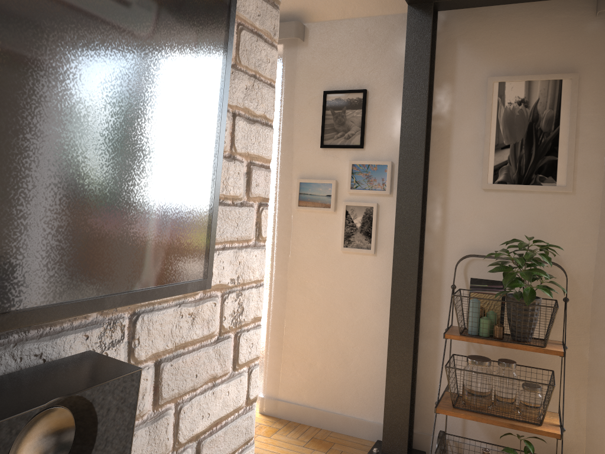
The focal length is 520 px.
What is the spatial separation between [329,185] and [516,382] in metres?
1.40

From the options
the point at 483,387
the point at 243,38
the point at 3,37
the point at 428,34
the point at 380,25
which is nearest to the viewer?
the point at 3,37

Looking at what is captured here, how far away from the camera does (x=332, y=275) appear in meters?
3.03

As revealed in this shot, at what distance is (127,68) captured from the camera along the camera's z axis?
51 centimetres

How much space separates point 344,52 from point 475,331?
169 cm

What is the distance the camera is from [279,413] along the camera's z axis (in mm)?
3129

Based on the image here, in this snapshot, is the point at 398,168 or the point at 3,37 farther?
the point at 398,168

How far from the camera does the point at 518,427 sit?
2.15 m

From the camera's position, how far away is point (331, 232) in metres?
3.04

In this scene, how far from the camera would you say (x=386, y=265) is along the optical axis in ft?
9.52

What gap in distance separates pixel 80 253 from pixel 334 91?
8.79ft

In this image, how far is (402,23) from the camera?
290cm

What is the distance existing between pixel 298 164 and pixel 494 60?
121 centimetres

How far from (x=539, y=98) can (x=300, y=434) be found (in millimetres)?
2186

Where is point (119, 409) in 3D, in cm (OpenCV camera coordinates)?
(-18, 20, 51)

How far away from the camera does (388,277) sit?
2.89 m

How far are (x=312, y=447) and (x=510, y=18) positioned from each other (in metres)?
2.46

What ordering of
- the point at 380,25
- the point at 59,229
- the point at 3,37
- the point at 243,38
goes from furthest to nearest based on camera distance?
the point at 380,25 → the point at 243,38 → the point at 59,229 → the point at 3,37

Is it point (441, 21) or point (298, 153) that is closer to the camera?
point (441, 21)

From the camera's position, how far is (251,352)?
92cm

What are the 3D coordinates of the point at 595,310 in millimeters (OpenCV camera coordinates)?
(1371, 496, 2451)

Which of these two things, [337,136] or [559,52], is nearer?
[559,52]

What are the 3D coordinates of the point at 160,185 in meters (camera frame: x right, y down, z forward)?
(-0.15, -0.02, 0.57)
